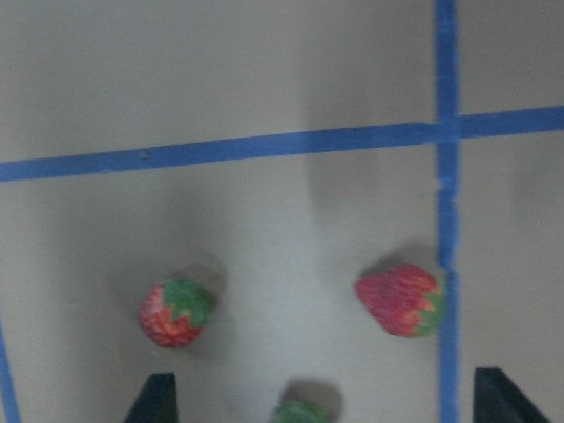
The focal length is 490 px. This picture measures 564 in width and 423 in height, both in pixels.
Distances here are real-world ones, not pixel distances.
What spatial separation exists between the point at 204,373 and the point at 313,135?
134mm

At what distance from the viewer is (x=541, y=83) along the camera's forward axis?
0.661ft

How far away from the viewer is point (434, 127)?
0.694 feet

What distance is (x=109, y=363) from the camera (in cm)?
26.0

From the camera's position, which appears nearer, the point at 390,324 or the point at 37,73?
the point at 390,324

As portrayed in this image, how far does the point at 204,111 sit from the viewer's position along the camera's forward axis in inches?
8.89

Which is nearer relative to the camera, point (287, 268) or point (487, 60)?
point (487, 60)

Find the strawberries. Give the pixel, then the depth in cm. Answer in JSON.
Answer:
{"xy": [175, 313], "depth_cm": 22.1}

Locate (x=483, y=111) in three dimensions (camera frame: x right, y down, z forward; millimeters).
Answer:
(86, -43, 207)

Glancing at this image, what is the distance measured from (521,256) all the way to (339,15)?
0.133 m

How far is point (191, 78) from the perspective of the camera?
0.734 ft

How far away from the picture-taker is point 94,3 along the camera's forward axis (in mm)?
224

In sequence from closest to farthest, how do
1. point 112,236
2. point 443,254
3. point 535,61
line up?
point 535,61
point 443,254
point 112,236

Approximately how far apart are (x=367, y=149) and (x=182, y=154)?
8.7cm

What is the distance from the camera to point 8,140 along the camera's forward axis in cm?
24.4

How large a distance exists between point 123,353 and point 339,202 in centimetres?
14.0

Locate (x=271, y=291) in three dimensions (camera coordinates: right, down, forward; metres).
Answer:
(-0.005, 0.039, 0.238)

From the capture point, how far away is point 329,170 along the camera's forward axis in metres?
0.222
